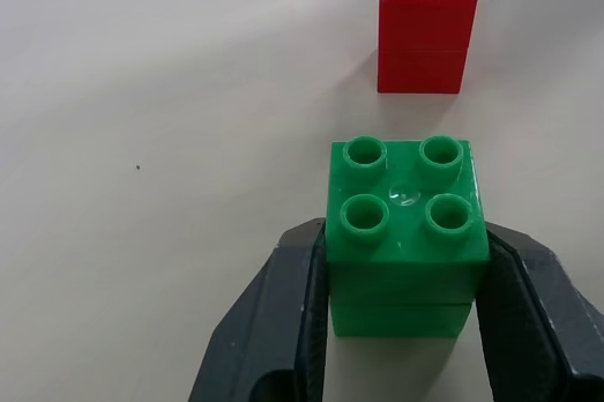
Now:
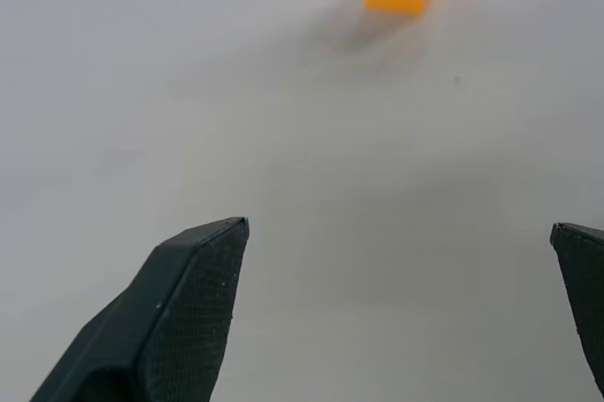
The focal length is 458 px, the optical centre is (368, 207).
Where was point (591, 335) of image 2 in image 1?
on the gripper
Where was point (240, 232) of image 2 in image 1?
on the gripper
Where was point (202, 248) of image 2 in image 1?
on the gripper
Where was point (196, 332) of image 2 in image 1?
on the gripper
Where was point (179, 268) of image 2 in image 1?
on the gripper
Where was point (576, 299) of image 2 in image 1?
on the gripper
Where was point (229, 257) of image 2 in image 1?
on the gripper
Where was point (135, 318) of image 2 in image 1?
on the gripper
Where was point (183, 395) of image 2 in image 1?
on the gripper
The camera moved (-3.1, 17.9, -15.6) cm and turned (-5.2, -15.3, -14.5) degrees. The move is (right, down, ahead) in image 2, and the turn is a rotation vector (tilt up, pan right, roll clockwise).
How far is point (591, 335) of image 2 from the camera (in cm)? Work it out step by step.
Same point in image 1: it moves with the camera, so can't triangulate
Depth ≈ 8.5 cm
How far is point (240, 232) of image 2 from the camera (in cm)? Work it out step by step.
Same point in image 1: it moves with the camera, so can't triangulate
Depth ≈ 9.8 cm
